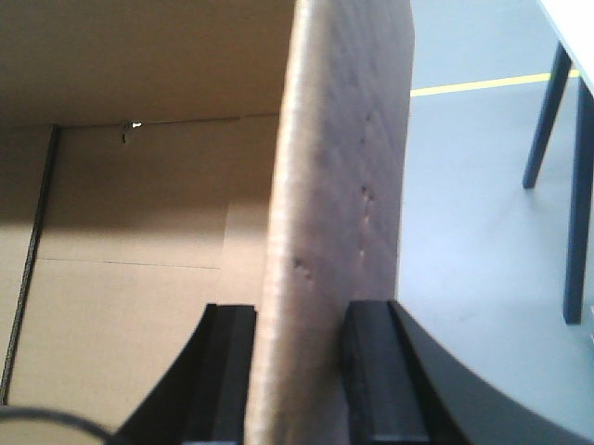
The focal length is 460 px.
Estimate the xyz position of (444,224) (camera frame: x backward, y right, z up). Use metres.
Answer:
(-1.246, 0.395, -0.050)

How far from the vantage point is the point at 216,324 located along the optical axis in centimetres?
10.2

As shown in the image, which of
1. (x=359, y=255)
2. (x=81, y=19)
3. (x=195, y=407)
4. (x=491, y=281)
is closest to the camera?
(x=195, y=407)

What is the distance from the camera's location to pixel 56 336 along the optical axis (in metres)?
0.381

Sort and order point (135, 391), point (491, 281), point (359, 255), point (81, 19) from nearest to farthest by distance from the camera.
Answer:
1. point (359, 255)
2. point (81, 19)
3. point (135, 391)
4. point (491, 281)

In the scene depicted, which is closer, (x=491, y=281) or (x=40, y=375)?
(x=40, y=375)

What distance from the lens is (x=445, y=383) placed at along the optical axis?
76 millimetres

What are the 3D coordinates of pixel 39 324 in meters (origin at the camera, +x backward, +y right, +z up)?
(-0.390, -0.216, -0.100)

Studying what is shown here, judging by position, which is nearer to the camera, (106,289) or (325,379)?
(325,379)

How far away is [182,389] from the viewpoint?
8.6 centimetres

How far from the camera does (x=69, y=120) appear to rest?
1.346 ft

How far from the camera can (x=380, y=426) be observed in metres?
0.073

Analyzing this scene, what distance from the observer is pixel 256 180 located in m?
0.351

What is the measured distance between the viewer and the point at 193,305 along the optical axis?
13.53 inches

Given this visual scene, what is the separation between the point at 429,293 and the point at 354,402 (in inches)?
45.41

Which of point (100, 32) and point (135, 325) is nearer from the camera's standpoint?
point (100, 32)

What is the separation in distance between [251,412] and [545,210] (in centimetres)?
128.6

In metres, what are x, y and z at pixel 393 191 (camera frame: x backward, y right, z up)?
(-0.196, 0.041, 0.006)

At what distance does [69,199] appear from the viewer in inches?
16.41

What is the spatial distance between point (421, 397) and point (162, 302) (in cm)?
30.3

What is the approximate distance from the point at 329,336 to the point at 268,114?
0.892ft

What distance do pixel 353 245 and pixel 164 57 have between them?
214 millimetres

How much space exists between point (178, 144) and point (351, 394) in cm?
32.8
